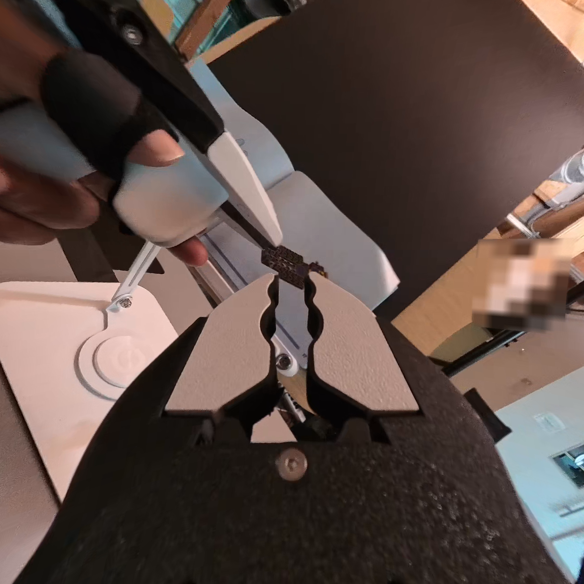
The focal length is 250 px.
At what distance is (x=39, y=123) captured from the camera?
0.299 feet

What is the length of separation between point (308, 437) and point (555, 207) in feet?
13.524

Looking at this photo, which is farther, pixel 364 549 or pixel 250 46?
pixel 250 46

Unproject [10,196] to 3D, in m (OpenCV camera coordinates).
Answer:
(-0.106, -0.036, 0.093)

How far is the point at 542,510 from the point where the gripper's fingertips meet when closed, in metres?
5.626

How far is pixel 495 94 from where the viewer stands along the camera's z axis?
0.811ft

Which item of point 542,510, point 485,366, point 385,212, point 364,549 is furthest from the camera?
point 485,366

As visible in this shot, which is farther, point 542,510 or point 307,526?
point 542,510

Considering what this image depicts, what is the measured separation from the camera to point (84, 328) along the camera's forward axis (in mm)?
255

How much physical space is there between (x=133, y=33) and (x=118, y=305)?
27.9cm

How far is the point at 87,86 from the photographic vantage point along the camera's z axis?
0.077 metres

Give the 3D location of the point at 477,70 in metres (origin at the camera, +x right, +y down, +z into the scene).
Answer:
(0.190, -0.226, 0.250)

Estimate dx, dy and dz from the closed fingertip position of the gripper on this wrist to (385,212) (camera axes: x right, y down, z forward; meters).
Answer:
(0.081, -0.061, 0.070)

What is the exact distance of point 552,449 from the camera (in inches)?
132.89

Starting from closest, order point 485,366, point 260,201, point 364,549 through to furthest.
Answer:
point 364,549 → point 260,201 → point 485,366

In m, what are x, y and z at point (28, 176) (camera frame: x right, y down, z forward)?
(-0.103, -0.045, 0.096)

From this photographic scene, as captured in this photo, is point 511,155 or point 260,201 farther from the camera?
point 511,155

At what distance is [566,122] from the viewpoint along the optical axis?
25.1 centimetres

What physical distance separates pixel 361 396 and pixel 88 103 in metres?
0.123

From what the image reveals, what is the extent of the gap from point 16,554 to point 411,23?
1.725 feet

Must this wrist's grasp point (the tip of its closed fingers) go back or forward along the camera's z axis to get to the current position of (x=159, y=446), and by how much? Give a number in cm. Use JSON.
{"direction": "back", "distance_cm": 8.8}

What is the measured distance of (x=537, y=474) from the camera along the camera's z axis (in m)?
3.421

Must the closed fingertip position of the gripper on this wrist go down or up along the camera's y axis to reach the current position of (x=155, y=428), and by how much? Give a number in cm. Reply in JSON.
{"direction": "down", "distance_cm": 4.1}

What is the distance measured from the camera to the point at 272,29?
23.5cm

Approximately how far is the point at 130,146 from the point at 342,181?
6.72 inches

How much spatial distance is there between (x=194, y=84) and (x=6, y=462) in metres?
0.257

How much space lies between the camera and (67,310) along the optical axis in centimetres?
25.5
